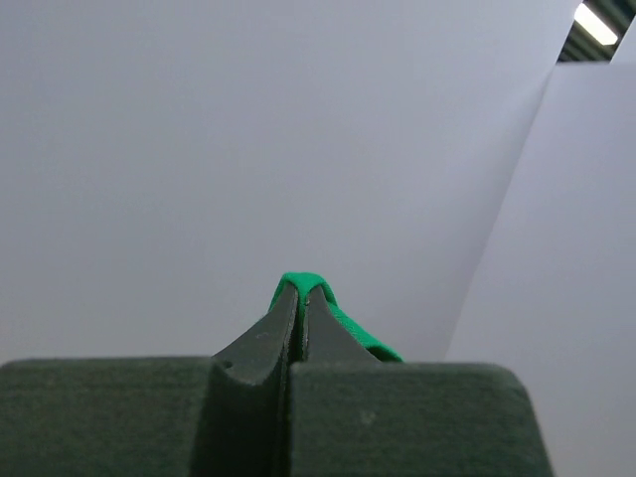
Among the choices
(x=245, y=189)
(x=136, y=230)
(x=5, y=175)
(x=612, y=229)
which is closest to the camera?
(x=5, y=175)

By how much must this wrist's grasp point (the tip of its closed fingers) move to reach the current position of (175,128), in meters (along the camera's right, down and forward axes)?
(-0.152, -0.142, 0.271)

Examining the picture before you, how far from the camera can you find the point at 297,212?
0.536 m

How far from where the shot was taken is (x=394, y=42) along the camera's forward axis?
51.2 cm

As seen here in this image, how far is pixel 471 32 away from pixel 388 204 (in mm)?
280

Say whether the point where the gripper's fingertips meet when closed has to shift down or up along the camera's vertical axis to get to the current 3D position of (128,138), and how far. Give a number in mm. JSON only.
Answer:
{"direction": "up", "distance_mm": 126}

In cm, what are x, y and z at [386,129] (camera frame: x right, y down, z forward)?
(9.3, -16.4, 55.8)

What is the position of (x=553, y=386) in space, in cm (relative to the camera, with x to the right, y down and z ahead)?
(39.9, 24.4, 66.1)

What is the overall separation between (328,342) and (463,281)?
760 millimetres

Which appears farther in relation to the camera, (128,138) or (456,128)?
(456,128)

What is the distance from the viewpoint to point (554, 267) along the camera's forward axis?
0.672 meters

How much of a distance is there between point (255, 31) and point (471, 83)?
36.0 cm

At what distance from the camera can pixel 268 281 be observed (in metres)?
0.553

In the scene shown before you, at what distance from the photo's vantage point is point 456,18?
1.793 ft

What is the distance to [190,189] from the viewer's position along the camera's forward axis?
0.452 m

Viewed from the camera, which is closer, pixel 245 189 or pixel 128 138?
pixel 128 138

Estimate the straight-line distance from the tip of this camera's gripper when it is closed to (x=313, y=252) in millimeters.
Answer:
425

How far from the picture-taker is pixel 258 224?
0.513m

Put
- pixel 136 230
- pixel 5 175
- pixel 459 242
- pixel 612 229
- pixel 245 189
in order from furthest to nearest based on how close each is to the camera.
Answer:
pixel 459 242
pixel 612 229
pixel 245 189
pixel 136 230
pixel 5 175

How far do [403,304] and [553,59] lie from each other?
51.1 centimetres

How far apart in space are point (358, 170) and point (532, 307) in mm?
420

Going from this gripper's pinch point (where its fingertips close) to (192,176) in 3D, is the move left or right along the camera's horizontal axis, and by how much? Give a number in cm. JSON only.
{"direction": "left", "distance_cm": 14.3}

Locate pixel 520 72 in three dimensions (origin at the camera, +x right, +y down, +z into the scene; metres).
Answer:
(0.338, -0.292, 0.653)

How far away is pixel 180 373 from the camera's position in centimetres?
3.4

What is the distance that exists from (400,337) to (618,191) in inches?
17.10

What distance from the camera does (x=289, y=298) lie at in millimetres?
125

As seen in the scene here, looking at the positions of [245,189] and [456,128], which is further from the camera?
[456,128]
